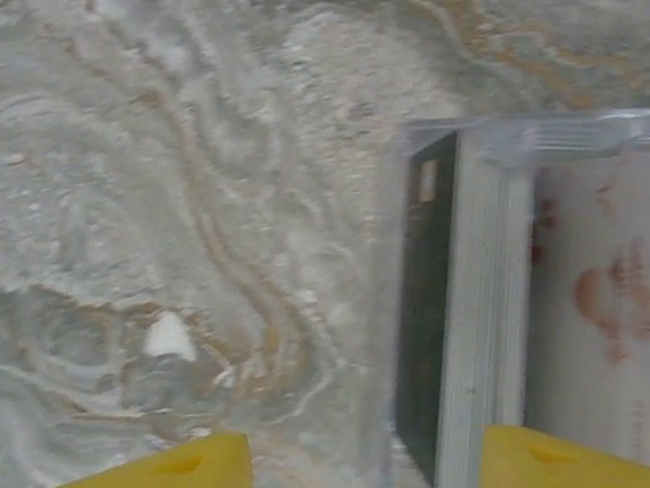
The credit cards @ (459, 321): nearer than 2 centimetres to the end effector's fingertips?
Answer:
no
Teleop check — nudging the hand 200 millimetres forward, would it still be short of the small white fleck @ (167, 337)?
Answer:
no
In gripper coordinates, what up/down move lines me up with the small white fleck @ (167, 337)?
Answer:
down: 6.2 centimetres
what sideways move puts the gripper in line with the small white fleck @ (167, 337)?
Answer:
left: 7.2 centimetres
